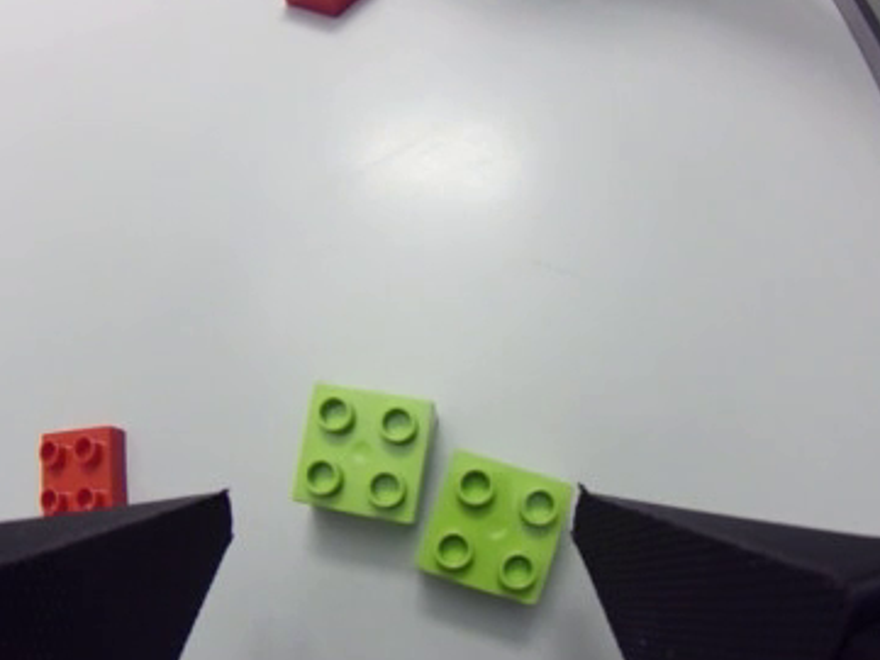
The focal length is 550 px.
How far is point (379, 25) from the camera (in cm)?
20.2
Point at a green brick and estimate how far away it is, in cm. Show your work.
Position in the image: (503, 505)
Edge pixels: (474, 589), (514, 468)
Span in pixels = sqrt((514 - 474)^2 + (589 - 468)^2) = 127 px
Real span ≈ 3.1 cm
Depth = focal length * real span / span in pixels = 550 * 3.1 / 127 = 13.4 cm
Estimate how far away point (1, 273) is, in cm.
19.4
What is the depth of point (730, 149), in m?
0.168
